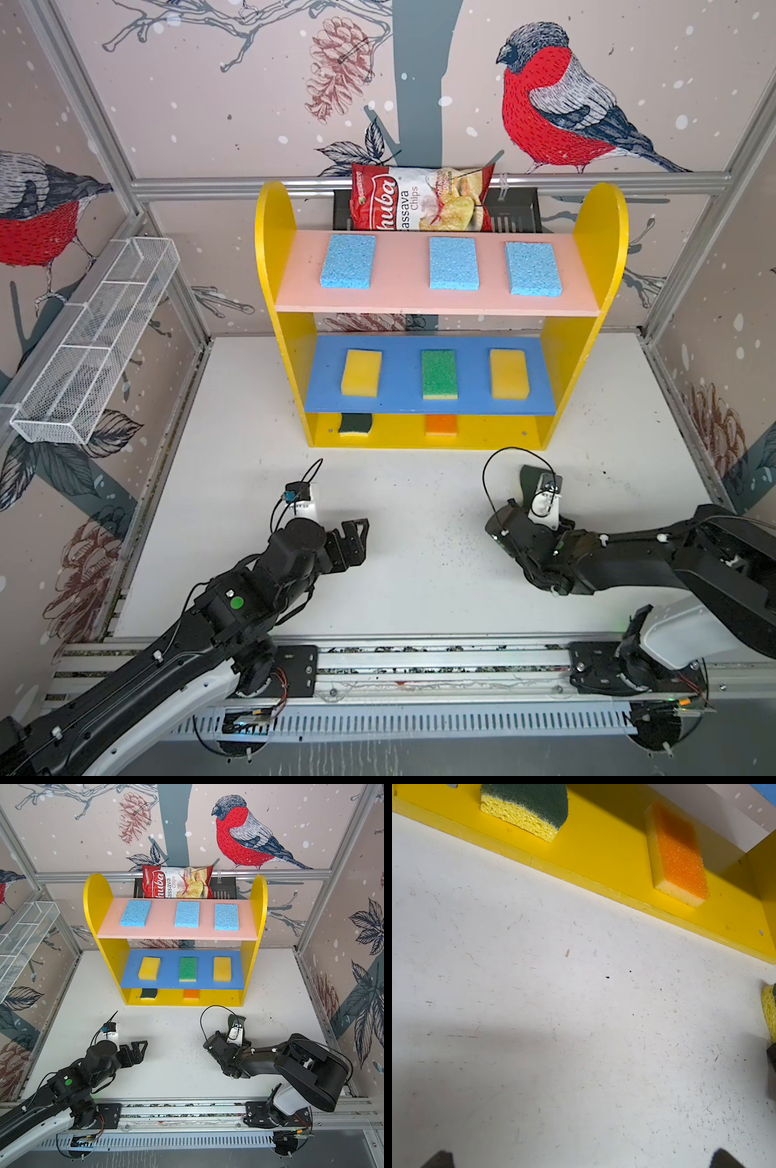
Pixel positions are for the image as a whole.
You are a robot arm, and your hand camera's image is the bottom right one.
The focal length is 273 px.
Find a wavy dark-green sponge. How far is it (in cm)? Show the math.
Location: (525, 800)
Edge pixels: (480, 806), (568, 806)
Apparent size = 568 − 480 = 88 px
Actual size ≈ 7.3 cm
Depth = focal length × actual size ÷ apparent size = 273 × 7.3 ÷ 88 = 22.6 cm
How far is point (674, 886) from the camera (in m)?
0.30
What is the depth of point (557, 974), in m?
0.22
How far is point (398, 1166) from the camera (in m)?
0.14
